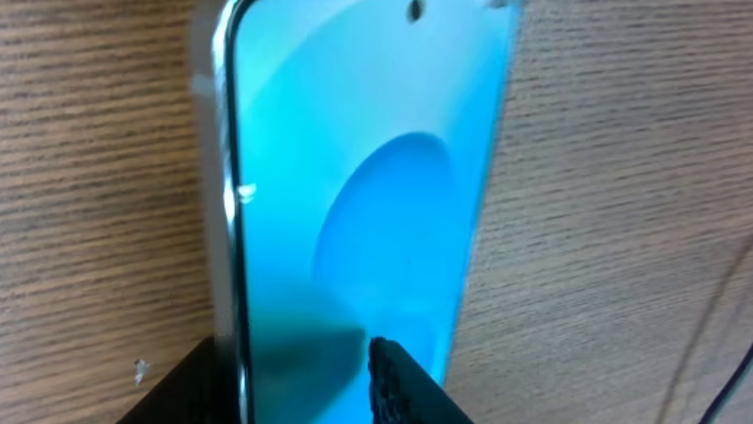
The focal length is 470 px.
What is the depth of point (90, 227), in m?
0.093
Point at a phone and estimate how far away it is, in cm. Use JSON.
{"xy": [351, 58], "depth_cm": 7.5}
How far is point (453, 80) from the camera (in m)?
0.085
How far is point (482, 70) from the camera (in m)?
0.087
